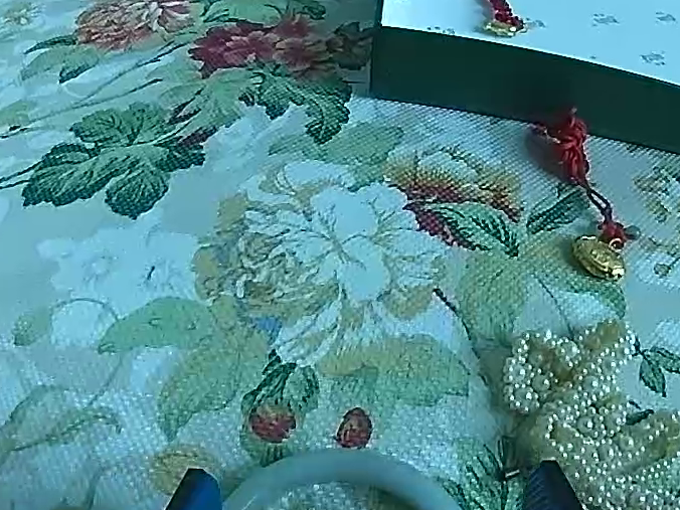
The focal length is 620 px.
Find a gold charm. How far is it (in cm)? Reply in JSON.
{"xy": [592, 253], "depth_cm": 20.6}
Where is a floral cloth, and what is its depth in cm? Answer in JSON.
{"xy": [117, 230], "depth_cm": 20.2}
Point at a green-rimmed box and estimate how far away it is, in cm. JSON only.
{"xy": [676, 53], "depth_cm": 31.4}
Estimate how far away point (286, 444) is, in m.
0.17
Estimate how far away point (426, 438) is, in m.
0.17
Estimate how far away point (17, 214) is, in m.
0.20
